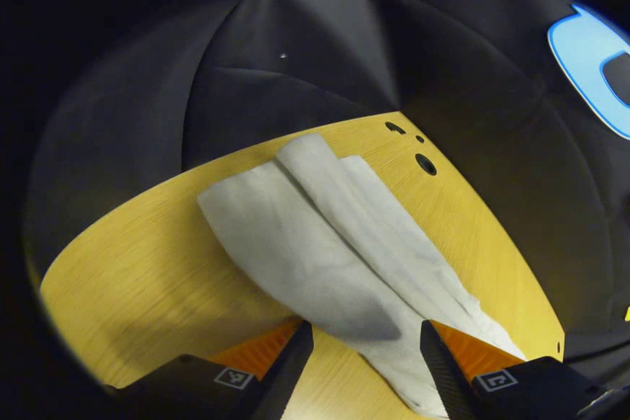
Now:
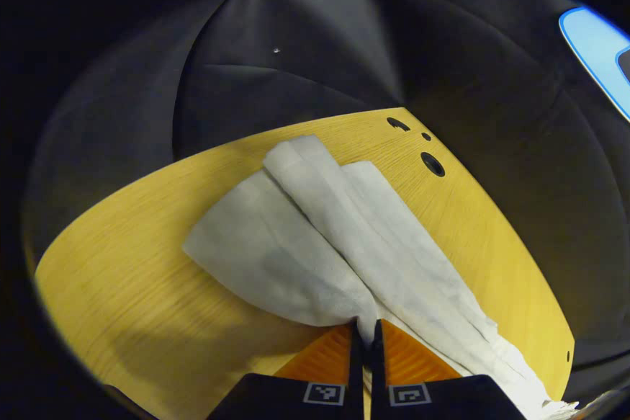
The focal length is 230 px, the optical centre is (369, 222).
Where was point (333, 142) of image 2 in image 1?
[337, 146]
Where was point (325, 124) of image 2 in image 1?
[333, 129]
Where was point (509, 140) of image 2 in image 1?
[495, 143]
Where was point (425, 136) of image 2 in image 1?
[419, 139]
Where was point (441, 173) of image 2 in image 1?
[433, 173]
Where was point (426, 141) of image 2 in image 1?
[420, 143]
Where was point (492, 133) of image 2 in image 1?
[479, 136]
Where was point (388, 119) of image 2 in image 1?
[386, 123]
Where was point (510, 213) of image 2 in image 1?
[497, 209]
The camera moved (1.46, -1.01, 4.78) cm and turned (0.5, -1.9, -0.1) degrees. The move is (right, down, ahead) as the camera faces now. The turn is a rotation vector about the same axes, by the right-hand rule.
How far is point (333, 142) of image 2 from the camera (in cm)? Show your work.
Match in image 1: (337, 146)
Lens distortion: too large to triangulate
Depth ≈ 25.1 cm
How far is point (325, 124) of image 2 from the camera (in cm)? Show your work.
Match in image 1: (333, 129)
Lens distortion: too large to triangulate
Depth ≈ 26.3 cm
